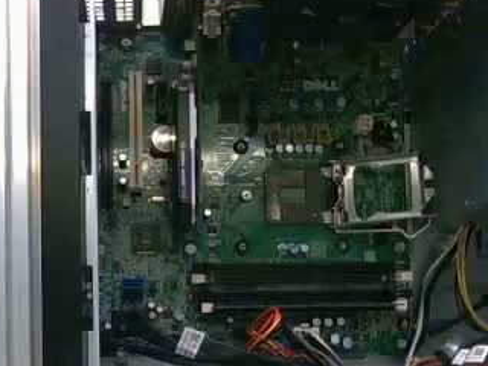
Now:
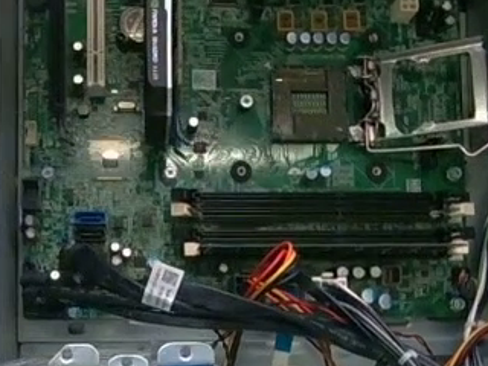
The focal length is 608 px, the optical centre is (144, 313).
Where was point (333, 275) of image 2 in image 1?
[309, 325]
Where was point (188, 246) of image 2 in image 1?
[204, 305]
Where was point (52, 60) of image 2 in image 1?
[103, 166]
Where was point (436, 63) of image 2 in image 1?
[386, 166]
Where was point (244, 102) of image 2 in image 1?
[245, 196]
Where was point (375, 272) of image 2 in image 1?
[341, 321]
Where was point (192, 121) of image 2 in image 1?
[207, 211]
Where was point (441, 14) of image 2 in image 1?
[389, 130]
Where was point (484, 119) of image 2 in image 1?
[418, 213]
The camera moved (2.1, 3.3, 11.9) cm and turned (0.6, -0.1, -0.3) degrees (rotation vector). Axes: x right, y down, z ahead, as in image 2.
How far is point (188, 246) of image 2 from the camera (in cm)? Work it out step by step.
In image 1: (204, 305)
Lens distortion: small
Corrected for the turn = (204, 305) rotated by (-0.6, 0.1, 0.3) degrees = (205, 312)
Parallax in y = 312 - 246 = 66 px
Pixels from centre = 312 - 313 = -1 px
Depth = (focal length × move down - pixels from centre × move ahead) / parallax = (608 × 3.3 - (-1) × 11.9) / 66 = (2006.4 - (-11.9)) / 66 = 2018.3 / 66 = 30.6 cm
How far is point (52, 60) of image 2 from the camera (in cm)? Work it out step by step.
In image 1: (103, 166)
Lens distortion: small
Corrected for the turn = (103, 166) rotated by (-0.6, 0.1, 0.3) degrees = (105, 173)
Parallax in y = 173 - 60 = 113 px
Pixels from centre = 173 - 313 = -140 px
Depth = (focal length × move down - pixels from centre × move ahead) / parallax = (608 × 3.3 - (-140) × 11.9) / 113 = (2006.4 - (-1666)) / 113 = 3672.4 / 113 = 32.5 cm
